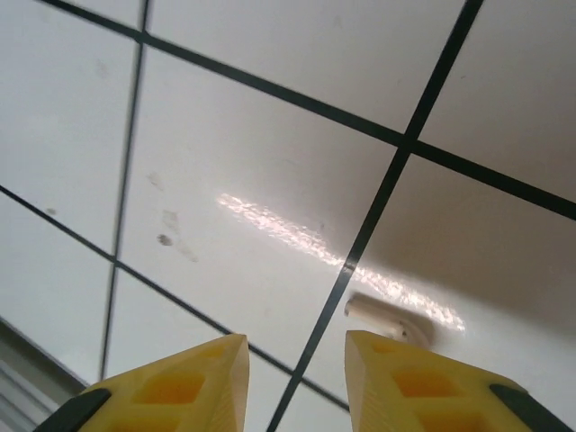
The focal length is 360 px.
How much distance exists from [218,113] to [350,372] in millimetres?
91

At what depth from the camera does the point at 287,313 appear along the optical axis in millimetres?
136

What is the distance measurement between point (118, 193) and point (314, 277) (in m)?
0.094

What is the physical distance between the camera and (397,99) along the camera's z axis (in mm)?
98

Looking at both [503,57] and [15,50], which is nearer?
[503,57]

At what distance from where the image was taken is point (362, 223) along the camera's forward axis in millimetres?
113

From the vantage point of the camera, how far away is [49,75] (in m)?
0.151

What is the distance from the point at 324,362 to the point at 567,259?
0.086 meters

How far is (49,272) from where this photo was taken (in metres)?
0.195

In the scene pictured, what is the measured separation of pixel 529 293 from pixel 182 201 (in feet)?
0.397

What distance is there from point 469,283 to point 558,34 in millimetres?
67

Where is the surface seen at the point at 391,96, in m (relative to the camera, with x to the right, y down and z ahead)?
(0.029, -0.034, 0.099)

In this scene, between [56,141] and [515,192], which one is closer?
[515,192]

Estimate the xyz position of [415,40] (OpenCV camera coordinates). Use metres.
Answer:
(0.033, -0.047, 0.092)

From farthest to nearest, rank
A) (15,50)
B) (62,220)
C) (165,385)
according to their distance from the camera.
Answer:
(62,220) → (15,50) → (165,385)

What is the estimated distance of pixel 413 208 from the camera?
0.345 ft

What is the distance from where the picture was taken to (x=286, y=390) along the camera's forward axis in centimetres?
14.9

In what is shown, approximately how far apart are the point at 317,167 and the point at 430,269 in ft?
0.155

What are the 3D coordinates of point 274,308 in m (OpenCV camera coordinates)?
(-0.005, 0.034, 0.138)

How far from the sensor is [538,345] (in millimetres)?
102

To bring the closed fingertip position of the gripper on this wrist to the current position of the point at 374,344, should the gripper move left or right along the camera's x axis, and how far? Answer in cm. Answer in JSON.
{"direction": "right", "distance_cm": 1.8}

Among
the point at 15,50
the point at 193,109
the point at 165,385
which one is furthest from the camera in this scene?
the point at 15,50

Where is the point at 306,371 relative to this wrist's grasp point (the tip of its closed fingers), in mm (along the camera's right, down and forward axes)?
(5, 26, 48)

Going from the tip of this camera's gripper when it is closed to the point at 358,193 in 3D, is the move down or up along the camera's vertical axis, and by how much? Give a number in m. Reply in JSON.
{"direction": "up", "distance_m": 0.042}

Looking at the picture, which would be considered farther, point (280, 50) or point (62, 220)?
point (62, 220)

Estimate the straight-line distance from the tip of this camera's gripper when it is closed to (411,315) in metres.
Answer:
0.045

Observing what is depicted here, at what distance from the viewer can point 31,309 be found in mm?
215
